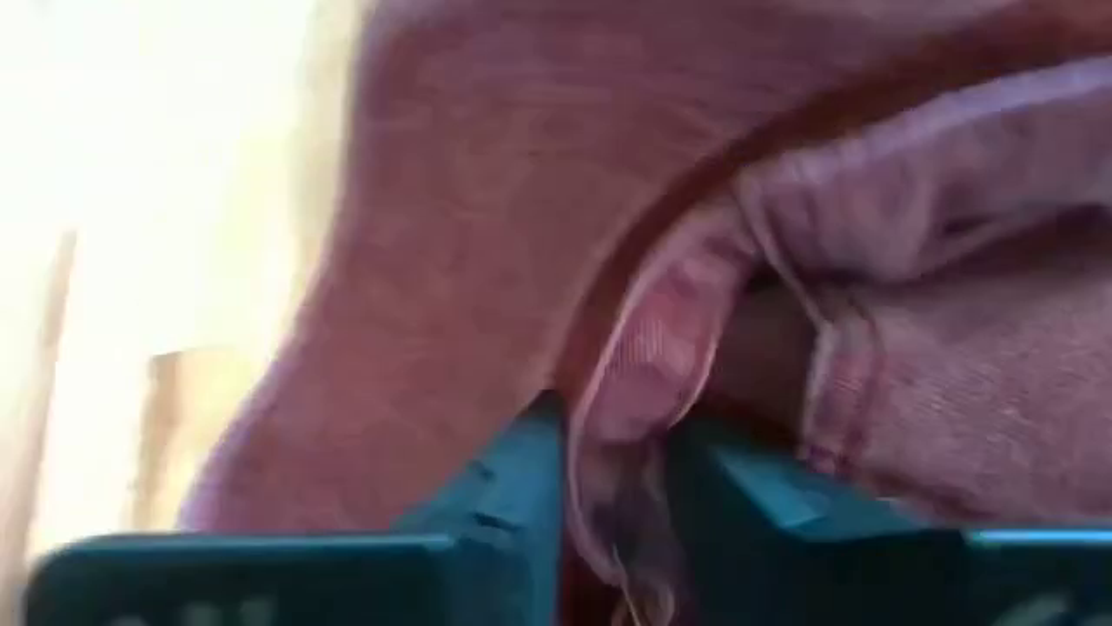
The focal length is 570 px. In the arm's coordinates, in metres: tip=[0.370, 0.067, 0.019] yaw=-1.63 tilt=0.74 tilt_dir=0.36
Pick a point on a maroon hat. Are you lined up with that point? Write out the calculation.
Maroon hat: pixel (642, 409)
Spot straight below the gripper: (621, 412)
Offset right in the picture ≈ 0.007 m
Offset up in the picture ≈ -0.002 m
Picture right, in the arm's axes = (cos(yaw), sin(yaw)) = (cos(-1.63), sin(-1.63)) = (-0.059, -0.998)
Picture up, in the arm's axes = (-sin(yaw), cos(yaw)) = (0.998, -0.059)
Move = offset right * picture right + offset up * picture up = 0.007 * (-0.059, -0.998) + (-0.002) * (0.998, -0.059) = (-0.002, -0.007) m
Target = tip + move = (0.370, 0.067) + (-0.002, -0.007) = (0.368, 0.060) m
Distance to move = sqrt((-0.002)^2 + (-0.007)^2) = 0.007 m
Lined up (within 0.02 m)? 0.007 < 0.02, so yes
